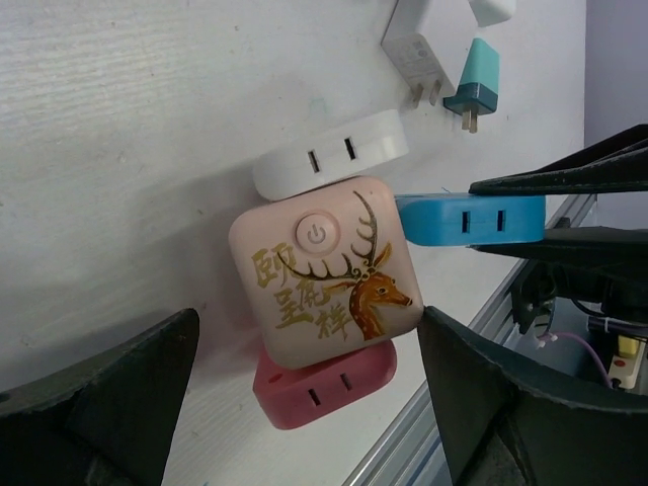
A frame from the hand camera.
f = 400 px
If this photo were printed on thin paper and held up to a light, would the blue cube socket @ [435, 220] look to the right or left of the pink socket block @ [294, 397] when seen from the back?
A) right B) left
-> B
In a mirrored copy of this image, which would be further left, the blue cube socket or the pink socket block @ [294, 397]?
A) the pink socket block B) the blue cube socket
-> B
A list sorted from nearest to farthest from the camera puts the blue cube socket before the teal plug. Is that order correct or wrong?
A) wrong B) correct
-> B
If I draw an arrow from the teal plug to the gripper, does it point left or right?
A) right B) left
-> B
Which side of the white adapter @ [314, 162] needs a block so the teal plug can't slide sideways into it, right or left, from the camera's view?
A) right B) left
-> A
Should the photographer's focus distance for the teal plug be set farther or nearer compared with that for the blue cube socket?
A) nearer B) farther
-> B
